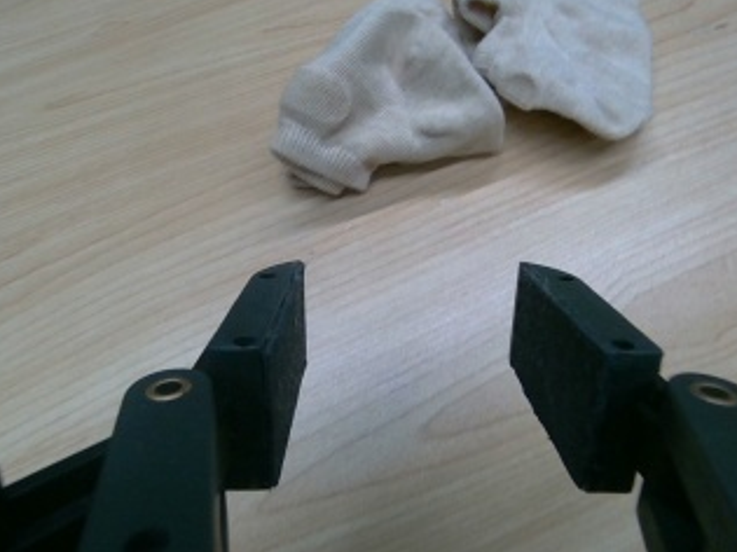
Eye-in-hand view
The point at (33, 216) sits 0.21 m from the camera.
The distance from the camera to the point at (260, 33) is 0.27 m.
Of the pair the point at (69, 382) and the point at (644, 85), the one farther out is the point at (644, 85).
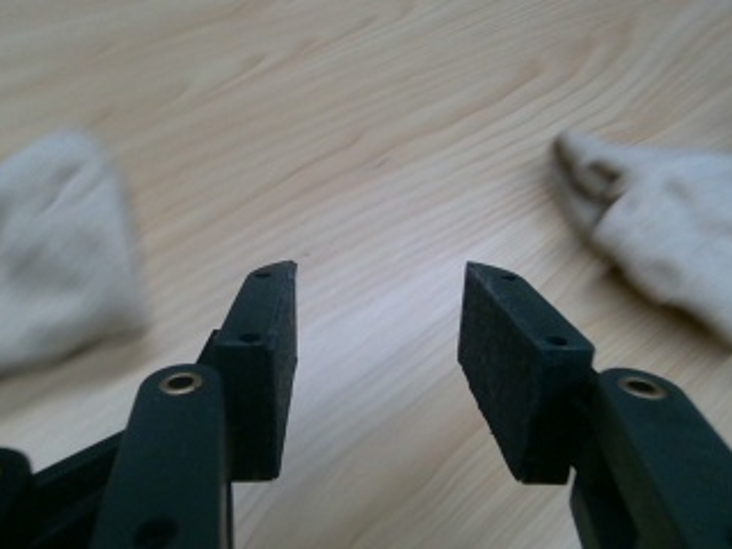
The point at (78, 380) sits 0.16 m from the camera.
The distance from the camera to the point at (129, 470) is 0.05 m.
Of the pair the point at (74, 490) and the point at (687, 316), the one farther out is the point at (687, 316).
